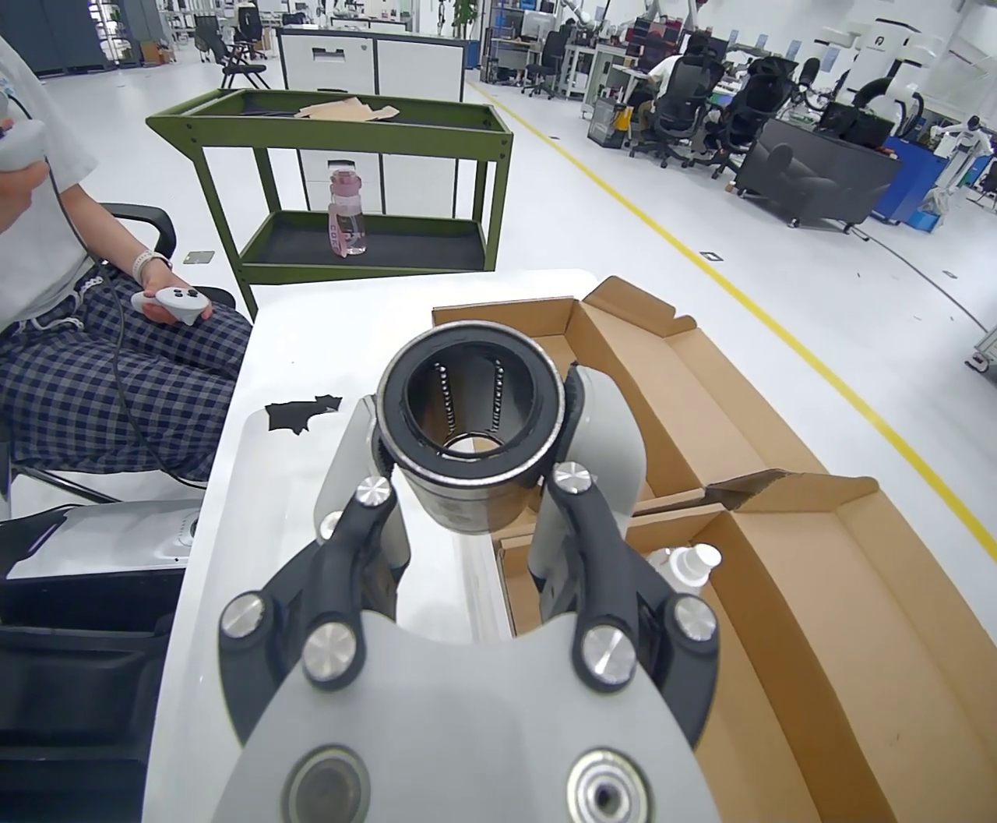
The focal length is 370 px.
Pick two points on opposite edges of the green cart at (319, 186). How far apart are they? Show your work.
Actual size ≈ 65.2 cm
Endpoints: (209, 208), (511, 149)
Apparent size = sqrt((511 - 209)^2 + (208 - 149)^2) = 308 px
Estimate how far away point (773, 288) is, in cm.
194.0
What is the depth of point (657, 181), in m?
2.945
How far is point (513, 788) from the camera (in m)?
0.043
